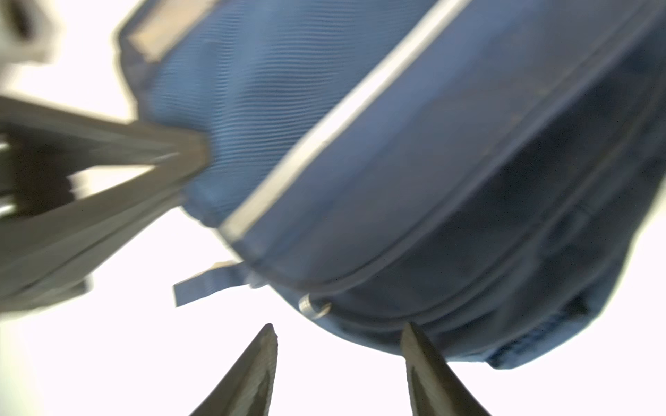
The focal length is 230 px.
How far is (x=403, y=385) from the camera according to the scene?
0.200 meters

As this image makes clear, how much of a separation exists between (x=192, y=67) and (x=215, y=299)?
0.737 feet

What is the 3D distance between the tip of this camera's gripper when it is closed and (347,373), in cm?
15.3

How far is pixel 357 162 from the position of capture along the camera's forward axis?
0.322 ft

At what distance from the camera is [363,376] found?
20.9cm

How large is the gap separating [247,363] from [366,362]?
0.171m

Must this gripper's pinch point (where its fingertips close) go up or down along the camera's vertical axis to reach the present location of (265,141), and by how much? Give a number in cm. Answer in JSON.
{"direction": "up", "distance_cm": 7.7}

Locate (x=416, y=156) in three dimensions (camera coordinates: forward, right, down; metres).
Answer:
(0.091, 0.030, -0.017)

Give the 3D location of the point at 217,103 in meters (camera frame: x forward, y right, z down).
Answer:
(0.111, -0.059, -0.044)

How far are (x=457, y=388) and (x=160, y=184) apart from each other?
12.8cm

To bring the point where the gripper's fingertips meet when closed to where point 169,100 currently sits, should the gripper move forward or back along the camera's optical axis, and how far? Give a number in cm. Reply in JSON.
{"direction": "forward", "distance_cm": 2.4}

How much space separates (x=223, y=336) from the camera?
24.9 centimetres

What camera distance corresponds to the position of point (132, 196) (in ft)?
0.320

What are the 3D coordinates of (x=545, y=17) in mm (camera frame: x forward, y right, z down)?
(84, 74, -63)

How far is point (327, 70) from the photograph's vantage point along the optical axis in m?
0.109

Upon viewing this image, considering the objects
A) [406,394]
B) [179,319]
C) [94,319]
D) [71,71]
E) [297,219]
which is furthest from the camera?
[71,71]

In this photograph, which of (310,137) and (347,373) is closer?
(310,137)

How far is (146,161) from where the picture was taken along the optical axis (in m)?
0.110

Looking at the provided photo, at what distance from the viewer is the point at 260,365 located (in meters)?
0.078

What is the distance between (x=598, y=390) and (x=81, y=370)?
53.8cm

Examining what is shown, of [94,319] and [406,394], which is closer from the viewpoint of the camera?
[406,394]

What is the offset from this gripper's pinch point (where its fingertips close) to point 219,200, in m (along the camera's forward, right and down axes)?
(0.015, -0.056, -0.051)

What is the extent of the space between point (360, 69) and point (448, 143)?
50 mm

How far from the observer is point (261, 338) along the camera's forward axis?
0.273 feet

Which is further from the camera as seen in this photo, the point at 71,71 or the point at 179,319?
the point at 71,71

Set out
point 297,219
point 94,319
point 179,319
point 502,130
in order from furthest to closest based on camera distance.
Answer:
point 94,319 → point 179,319 → point 297,219 → point 502,130

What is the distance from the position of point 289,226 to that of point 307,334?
0.167 metres
